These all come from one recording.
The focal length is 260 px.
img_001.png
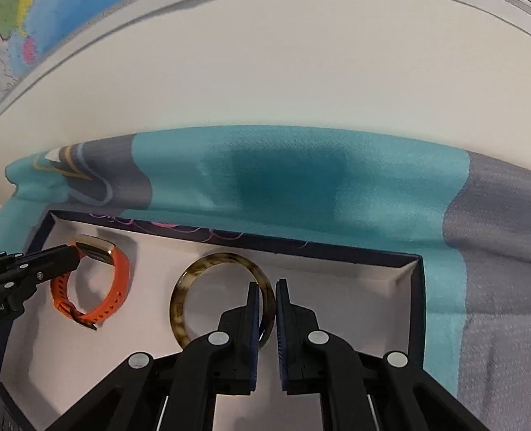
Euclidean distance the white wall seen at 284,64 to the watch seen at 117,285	169mm
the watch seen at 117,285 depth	139mm
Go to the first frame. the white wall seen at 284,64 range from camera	130mm
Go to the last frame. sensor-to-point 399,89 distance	120mm
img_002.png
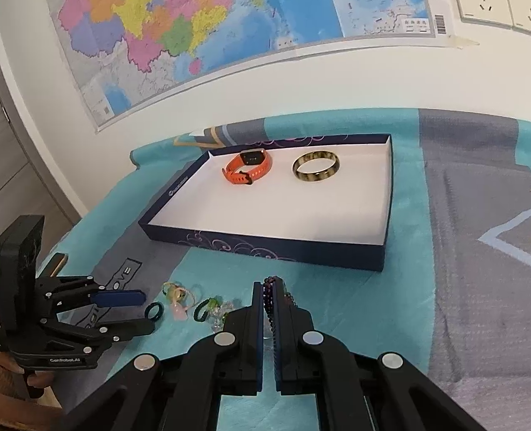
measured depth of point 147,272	278mm
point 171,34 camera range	376mm
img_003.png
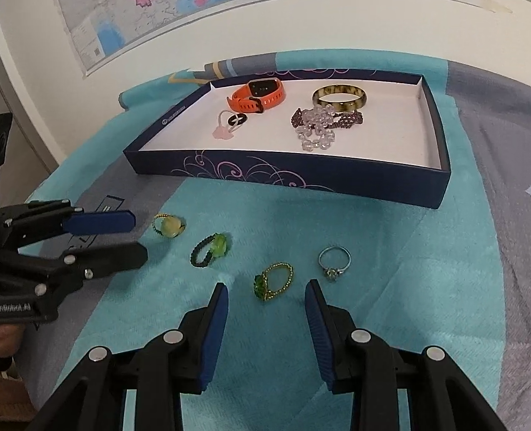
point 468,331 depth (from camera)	85mm
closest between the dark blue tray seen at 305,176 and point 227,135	The dark blue tray seen at 305,176
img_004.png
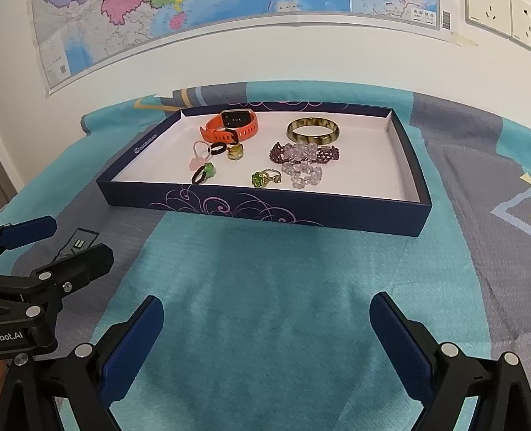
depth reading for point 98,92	446mm
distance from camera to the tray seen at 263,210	185mm
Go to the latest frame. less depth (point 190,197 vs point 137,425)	Point 137,425
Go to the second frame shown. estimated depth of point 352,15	258mm
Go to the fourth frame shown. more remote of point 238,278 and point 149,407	Point 238,278
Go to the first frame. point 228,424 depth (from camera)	98mm
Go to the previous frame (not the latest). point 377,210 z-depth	152mm
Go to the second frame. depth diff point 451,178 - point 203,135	-263mm
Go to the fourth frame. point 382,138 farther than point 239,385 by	164mm
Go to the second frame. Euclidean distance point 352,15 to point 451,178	252mm
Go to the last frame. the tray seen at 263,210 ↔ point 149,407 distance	150mm
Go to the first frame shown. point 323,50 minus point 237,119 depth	-52mm
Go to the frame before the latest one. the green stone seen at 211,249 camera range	151mm
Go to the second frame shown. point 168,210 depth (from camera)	349mm
